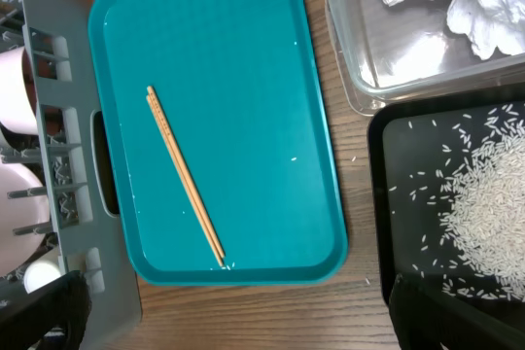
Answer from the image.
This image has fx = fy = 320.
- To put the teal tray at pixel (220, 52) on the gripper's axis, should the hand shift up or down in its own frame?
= up
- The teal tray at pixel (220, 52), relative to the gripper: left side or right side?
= left
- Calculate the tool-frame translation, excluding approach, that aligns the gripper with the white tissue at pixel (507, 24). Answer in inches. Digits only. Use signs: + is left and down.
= (-8.1, -3.0)
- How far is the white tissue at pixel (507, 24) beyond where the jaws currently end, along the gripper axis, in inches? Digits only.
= 7.7
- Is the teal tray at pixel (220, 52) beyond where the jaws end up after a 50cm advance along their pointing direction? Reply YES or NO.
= NO
